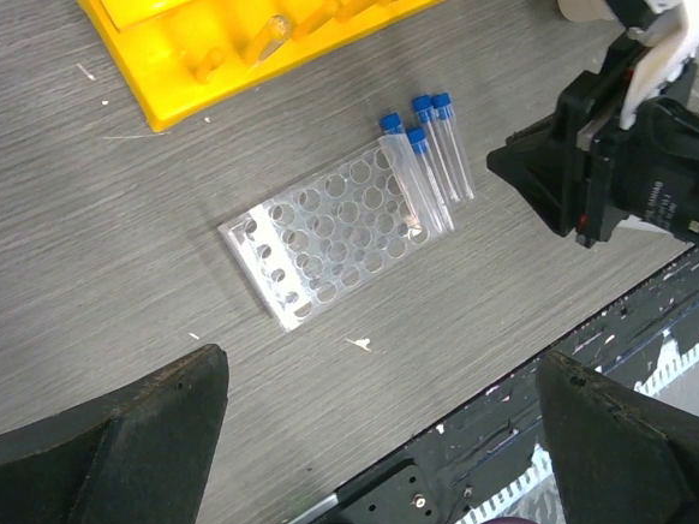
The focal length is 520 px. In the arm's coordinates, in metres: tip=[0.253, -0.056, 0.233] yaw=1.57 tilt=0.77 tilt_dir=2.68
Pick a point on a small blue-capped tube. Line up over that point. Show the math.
Small blue-capped tube: pixel (443, 126)
Spot straight below the gripper: (253, 260)
Offset right in the picture ~ 0.142 m
Offset up in the picture ~ 0.092 m
Picture right, in the arm's axes = (cos(yaw), sin(yaw)) = (cos(1.57), sin(1.57)) = (0.001, 1.000)
Picture up, in the arm's axes = (-sin(yaw), cos(yaw)) = (-1.000, 0.001)
Move = offset right * picture right + offset up * picture up = 0.142 * (0.001, 1.000) + 0.092 * (-1.000, 0.001) = (-0.092, 0.142) m
New position = tip + move = (0.253, -0.056) + (-0.092, 0.142) = (0.161, 0.086) m
Distance to move = sqrt((-0.092)**2 + 0.142**2) = 0.169 m
Already lined up (within 0.02 m)? 0.169 >= 0.02, so no
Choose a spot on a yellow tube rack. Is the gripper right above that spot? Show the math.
Yellow tube rack: pixel (196, 48)
Spot straight below the gripper: (253, 260)
Offset right in the picture ~ -0.029 m
Offset up in the picture ~ 0.125 m
Picture right, in the arm's axes = (cos(yaw), sin(yaw)) = (cos(1.57), sin(1.57)) = (0.001, 1.000)
Picture up, in the arm's axes = (-sin(yaw), cos(yaw)) = (-1.000, 0.001)
Move = offset right * picture right + offset up * picture up = -0.029 * (0.001, 1.000) + 0.125 * (-1.000, 0.001) = (-0.125, -0.029) m
New position = tip + move = (0.253, -0.056) + (-0.125, -0.029) = (0.128, -0.085) m
Distance to move = sqrt((-0.125)**2 + (-0.029)**2) = 0.128 m
Lined up (within 0.02 m)? 0.128 >= 0.02, so no
